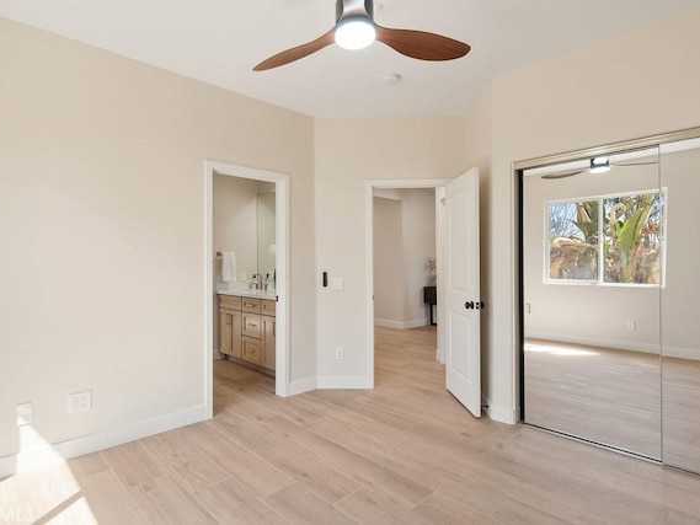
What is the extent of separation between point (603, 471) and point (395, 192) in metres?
5.34

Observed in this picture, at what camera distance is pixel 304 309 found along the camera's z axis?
3.85 metres

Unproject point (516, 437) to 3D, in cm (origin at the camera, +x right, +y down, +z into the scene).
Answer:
(119, 126, 288)

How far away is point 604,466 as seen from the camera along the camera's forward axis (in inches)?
97.4

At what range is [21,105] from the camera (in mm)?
2314

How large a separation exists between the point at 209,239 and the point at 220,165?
2.07 feet

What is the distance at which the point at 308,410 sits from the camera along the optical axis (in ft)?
11.0

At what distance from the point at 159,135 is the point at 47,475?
2327 millimetres

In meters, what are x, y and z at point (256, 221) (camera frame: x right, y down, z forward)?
(-1.29, -0.55, 5.34)

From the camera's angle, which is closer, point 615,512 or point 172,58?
point 615,512

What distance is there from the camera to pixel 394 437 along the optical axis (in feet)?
9.35

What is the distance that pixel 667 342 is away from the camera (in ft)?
8.58

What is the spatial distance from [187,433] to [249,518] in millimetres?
1175

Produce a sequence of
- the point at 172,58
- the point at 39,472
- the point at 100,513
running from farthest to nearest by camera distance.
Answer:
1. the point at 172,58
2. the point at 39,472
3. the point at 100,513

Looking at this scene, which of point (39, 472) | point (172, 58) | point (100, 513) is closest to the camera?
point (100, 513)

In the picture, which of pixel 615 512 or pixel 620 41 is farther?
pixel 620 41

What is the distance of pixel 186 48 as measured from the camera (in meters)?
2.65

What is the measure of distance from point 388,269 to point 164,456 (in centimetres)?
541

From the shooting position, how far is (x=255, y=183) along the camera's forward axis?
530 centimetres

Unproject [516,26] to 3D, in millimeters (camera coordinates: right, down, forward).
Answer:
(1032, -1473, 2499)

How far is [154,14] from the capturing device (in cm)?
227

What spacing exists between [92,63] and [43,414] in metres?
2.31
